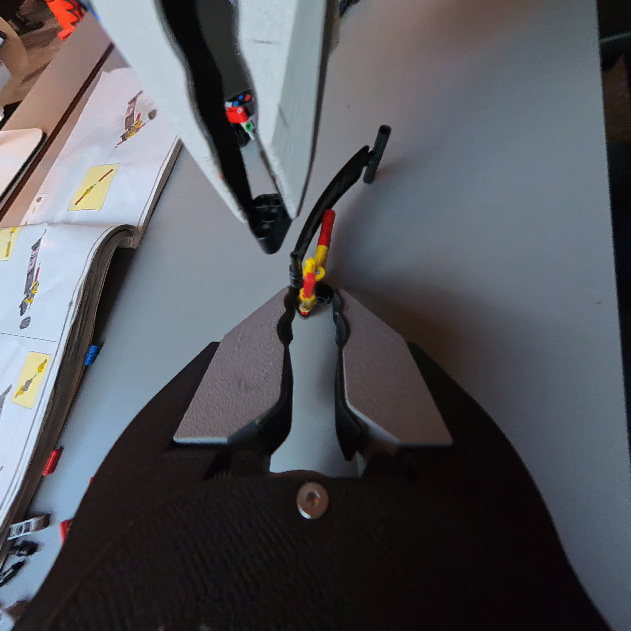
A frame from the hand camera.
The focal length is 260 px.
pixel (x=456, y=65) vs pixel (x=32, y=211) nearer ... pixel (x=456, y=65)
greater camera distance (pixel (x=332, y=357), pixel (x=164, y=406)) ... pixel (x=332, y=357)
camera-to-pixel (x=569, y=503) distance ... 10.9 cm
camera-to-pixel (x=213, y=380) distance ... 7.9 cm
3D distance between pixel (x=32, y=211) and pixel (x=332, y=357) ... 39.0 cm
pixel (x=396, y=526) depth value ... 4.7 cm
